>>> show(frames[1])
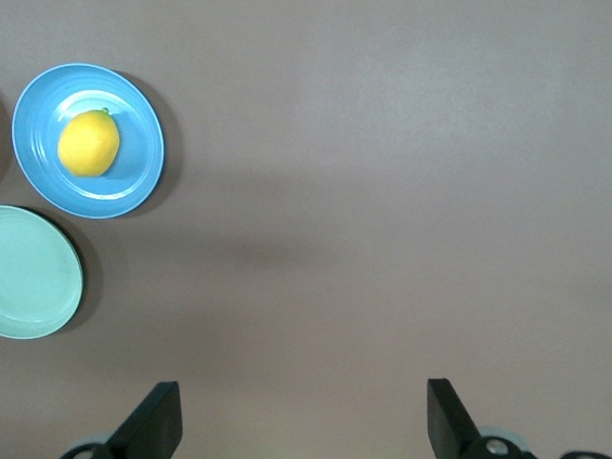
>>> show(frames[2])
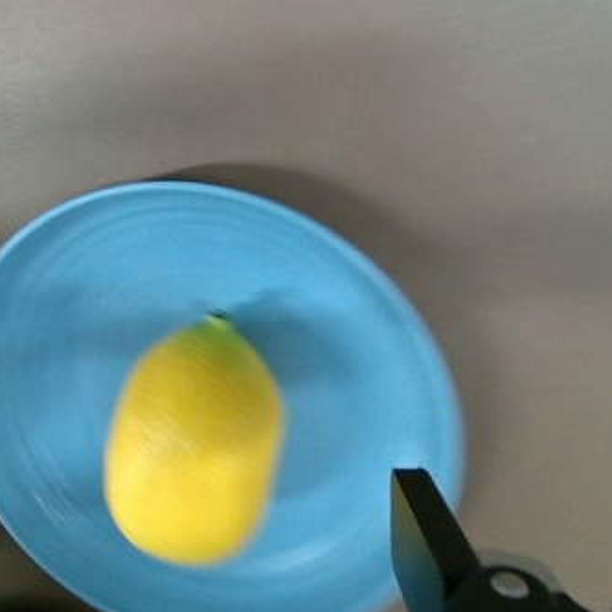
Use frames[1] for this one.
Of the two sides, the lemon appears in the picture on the left.
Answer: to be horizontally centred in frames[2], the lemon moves right.
